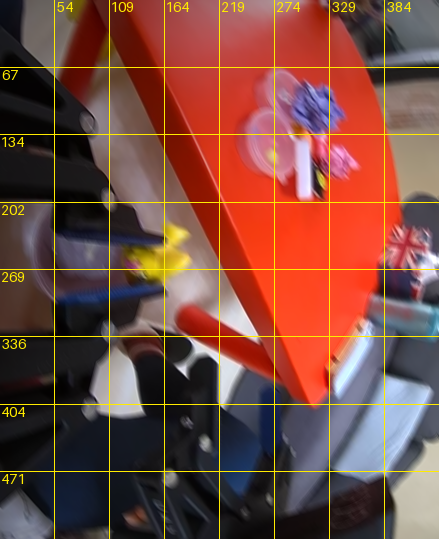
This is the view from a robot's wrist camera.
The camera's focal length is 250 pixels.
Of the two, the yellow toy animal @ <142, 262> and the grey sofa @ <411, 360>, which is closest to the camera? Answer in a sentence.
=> Out of the yellow toy animal @ <142, 262> and the grey sofa @ <411, 360>, closest to the camera is the yellow toy animal.
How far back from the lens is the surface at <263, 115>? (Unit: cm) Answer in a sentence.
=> The distance between the camera and the surface at <263, 115> comes out to 17.7 centimeters.
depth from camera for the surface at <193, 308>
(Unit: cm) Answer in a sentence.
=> The distance between the lens and the surface at <193, 308> is 72.6 centimeters.
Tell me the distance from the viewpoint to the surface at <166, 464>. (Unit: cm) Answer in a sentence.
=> As far as I can tell, the surface at <166, 464> is 7.4 centimeters from the camera.
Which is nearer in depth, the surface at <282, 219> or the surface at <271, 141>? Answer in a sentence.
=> Of the surface at <282, 219> and the surface at <271, 141>, the shallower in depth is the surface at <271, 141>.
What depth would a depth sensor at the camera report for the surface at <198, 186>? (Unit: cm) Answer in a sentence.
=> The camera is separated from the surface at <198, 186> by 20.1 centimeters.
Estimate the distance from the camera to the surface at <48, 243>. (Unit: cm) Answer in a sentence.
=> In this image, the depth of the surface at <48, 243> is roughly 46.8 centimeters.
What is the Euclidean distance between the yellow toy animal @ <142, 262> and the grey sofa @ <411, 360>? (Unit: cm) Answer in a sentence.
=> Between the yellow toy animal @ <142, 262> and the grey sofa @ <411, 360>, the distance is 118.5 centimeters.
